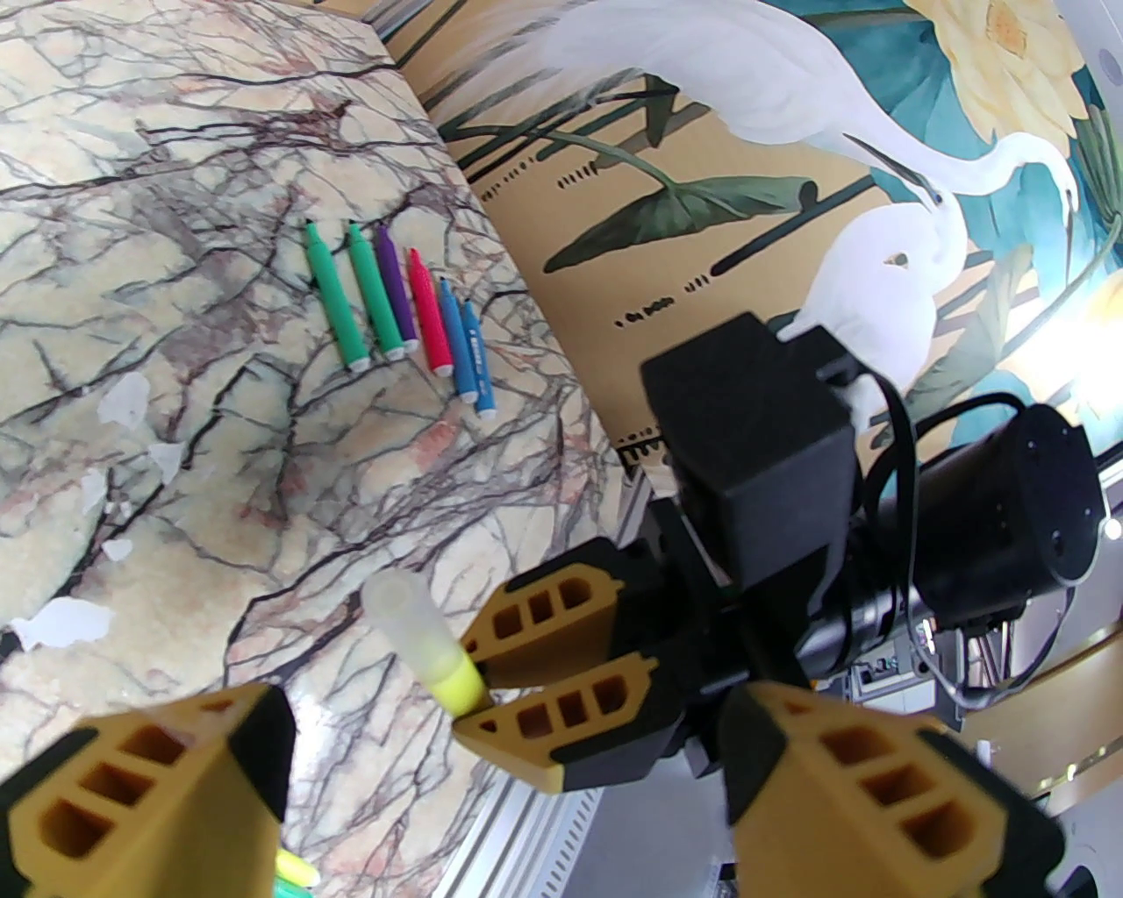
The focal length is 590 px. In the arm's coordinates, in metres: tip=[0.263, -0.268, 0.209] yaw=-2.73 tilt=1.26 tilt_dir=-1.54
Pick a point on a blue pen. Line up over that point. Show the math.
Blue pen: at (450, 310)
Going straight down, the gripper lands at: (136, 708)
Offset right in the image ~ 0.172 m
Offset up in the image ~ 0.357 m
Image right, in the arm's axes = (cos(yaw), sin(yaw)) = (cos(-2.73), sin(-2.73)) = (-0.916, -0.400)
Image up, in the arm's axes = (-sin(yaw), cos(yaw)) = (0.400, -0.916)
Move = offset right * image right + offset up * image up = 0.172 * (-0.916, -0.400) + 0.357 * (0.400, -0.916) = (-0.015, -0.396) m
Goal = tip + move = (0.263, -0.268) + (-0.015, -0.396) = (0.248, -0.664) m
Length of the move = sqrt((-0.015)**2 + (-0.396)**2) = 0.396 m
Lined up to begin with (within 0.02 m)? 0.396 >= 0.02, so no
